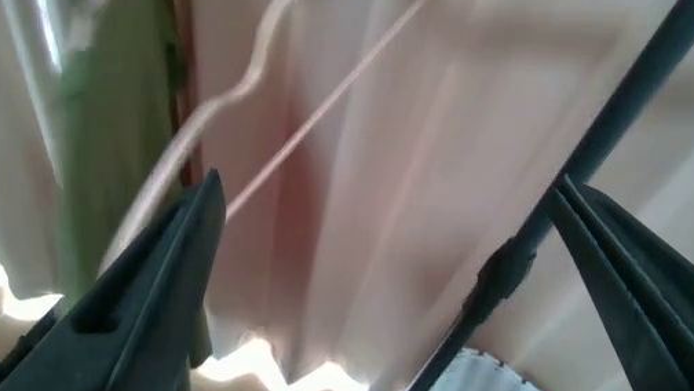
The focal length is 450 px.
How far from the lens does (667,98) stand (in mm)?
516

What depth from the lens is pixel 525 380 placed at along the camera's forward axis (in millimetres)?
739

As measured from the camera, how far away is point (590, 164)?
0.956 feet

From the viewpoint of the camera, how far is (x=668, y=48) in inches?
9.94

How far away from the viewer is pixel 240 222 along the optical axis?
769mm

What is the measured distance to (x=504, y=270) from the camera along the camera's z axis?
1.223 feet
